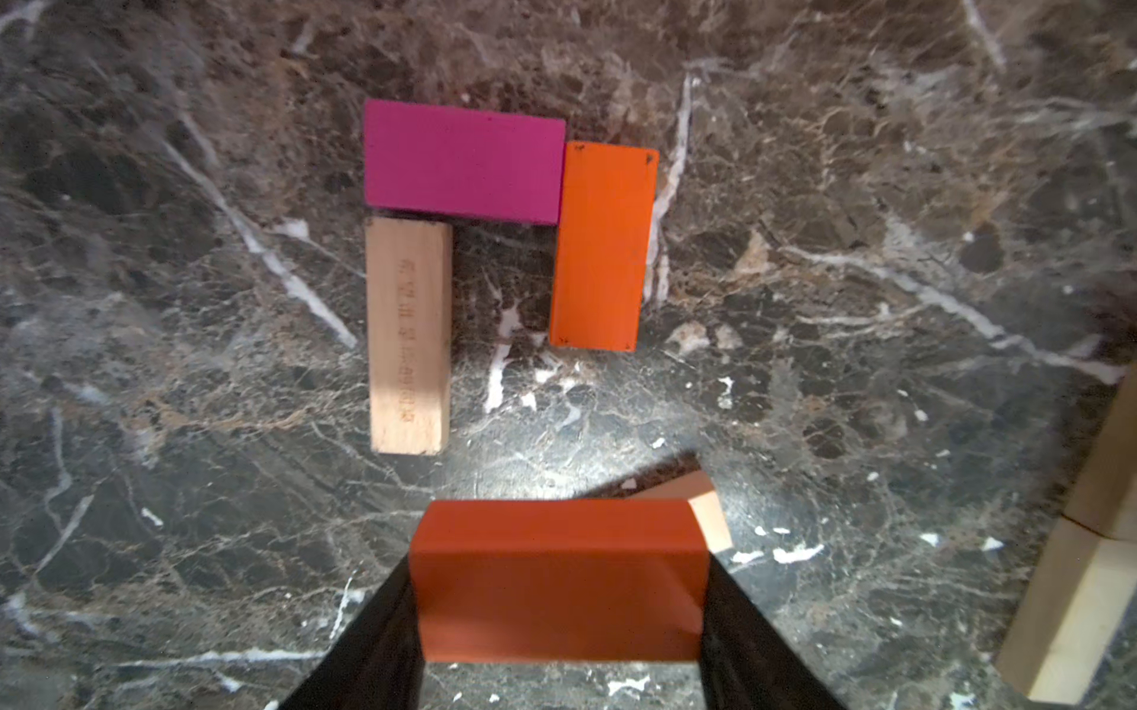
Planning a pinch grasp: is the red-orange block seen at (610, 173) narrower than the 1.5 cm finger gap? (yes/no) No.
how long is the thing, the tan block seen at (408, 247)
Measure in centimetres. Roughly is fine. 7 cm.
Tell me how far it is between the red-orange block seen at (610, 173) and the tan block seen at (408, 247). Measure in centimetres. Roughly is fine. 7 cm.
Please, the length of the pink block seen at (447, 161), in centimetres? Roughly is fine. 6 cm.
will need to grip the tan block seen at (408, 247), how wide is it
Measure in centimetres. Roughly is fine. 3 cm.
